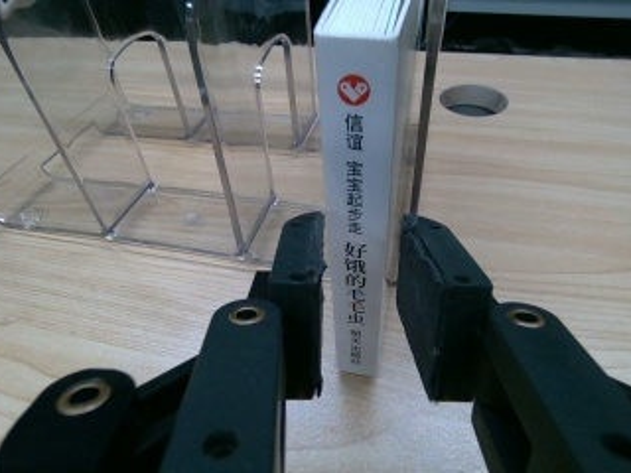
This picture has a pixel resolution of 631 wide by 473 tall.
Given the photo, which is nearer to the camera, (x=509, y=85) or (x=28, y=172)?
(x=28, y=172)

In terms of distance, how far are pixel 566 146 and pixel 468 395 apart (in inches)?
9.72

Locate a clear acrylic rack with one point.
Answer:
[154,148]

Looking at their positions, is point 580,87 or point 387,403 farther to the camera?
point 580,87

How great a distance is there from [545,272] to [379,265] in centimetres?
13.2

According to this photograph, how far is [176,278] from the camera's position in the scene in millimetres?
219

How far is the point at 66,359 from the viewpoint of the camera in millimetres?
191

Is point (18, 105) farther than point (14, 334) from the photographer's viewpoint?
Yes

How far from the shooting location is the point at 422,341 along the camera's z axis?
0.09 m

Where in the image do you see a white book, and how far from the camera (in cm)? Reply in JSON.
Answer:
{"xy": [363, 198], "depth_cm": 9.3}

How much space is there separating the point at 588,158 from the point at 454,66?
0.490ft

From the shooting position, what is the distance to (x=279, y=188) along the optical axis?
263 mm

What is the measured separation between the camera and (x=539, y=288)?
0.643 feet

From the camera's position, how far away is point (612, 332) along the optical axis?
0.18 meters

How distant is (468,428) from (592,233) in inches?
5.07

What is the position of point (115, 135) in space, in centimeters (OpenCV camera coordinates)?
(-10.6, -5.4, 22.9)

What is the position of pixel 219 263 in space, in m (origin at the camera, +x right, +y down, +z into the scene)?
(-0.050, 0.014, 0.225)

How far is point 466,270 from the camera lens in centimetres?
7.8

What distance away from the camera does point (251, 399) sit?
2.15 inches
